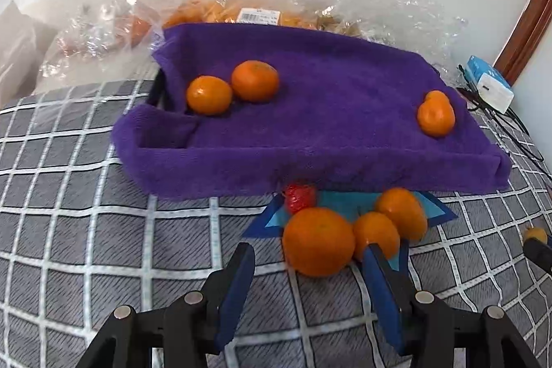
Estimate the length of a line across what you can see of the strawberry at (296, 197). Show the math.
True size ≈ 2.1 cm
Edges: (284, 202), (316, 190)
Size in pixels = sqrt((316 - 284)^2 + (202 - 190)^2) = 34 px
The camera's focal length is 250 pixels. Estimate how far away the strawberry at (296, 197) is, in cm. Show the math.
Depth = focal length * true size / size in pixels = 250 * 2.1 / 34 = 15.4 cm
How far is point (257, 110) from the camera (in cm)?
20.2
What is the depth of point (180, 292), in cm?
11.5
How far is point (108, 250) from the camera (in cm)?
11.1
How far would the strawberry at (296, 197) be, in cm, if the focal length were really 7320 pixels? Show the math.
Depth = focal length * true size / size in pixels = 7320 * 2.1 / 34 = 452.1 cm
